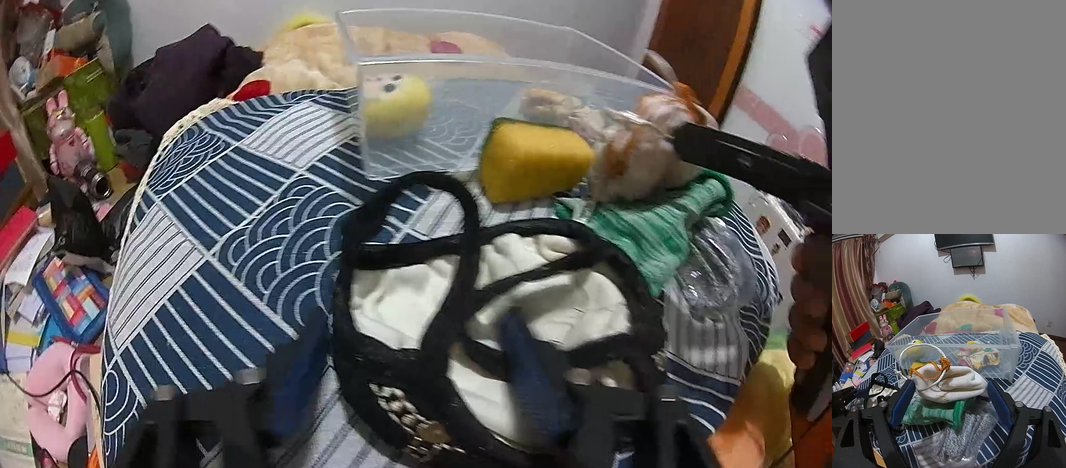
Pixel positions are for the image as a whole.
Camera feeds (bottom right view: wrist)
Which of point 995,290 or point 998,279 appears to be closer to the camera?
point 998,279

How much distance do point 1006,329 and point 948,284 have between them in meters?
1.444

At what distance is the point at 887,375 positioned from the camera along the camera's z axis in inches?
9.96

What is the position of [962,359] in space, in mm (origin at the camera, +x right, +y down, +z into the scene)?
(20, 12, 169)

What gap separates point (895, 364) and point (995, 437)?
283mm

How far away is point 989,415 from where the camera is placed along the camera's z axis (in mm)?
117

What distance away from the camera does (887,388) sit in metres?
0.201

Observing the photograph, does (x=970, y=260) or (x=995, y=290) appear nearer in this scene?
(x=970, y=260)

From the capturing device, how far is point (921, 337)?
13.58 inches

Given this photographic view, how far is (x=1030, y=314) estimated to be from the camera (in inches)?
24.44

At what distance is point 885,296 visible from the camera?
4.754 ft

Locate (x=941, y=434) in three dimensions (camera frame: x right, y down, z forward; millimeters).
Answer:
(-11, 116, 124)

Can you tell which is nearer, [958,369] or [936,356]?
[958,369]

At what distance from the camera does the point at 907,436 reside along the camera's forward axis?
12.6 cm

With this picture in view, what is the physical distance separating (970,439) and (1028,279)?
5.373 feet

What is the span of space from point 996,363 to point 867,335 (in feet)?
4.055

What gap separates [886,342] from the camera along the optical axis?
36.82 inches
